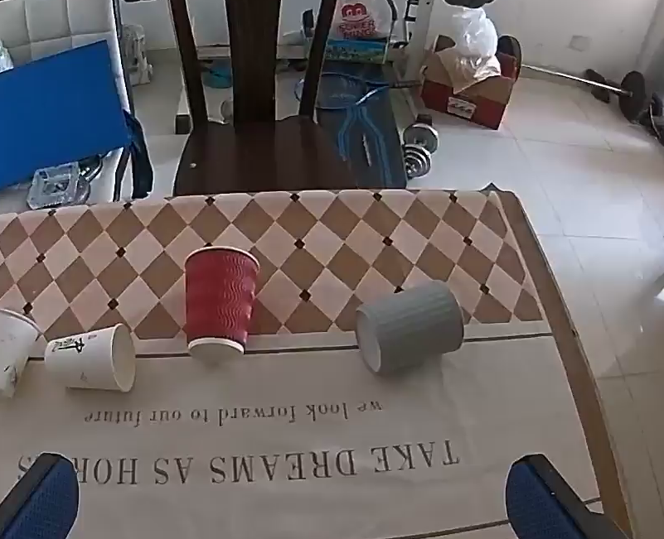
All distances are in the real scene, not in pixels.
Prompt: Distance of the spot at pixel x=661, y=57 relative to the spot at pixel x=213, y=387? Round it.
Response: Roughly 3.1m.

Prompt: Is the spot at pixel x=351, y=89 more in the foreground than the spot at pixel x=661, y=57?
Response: Yes

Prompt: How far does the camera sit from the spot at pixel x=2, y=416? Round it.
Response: It's roughly 0.5m from the lens.

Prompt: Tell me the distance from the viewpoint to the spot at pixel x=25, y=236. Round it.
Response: I'd estimate 0.7m.

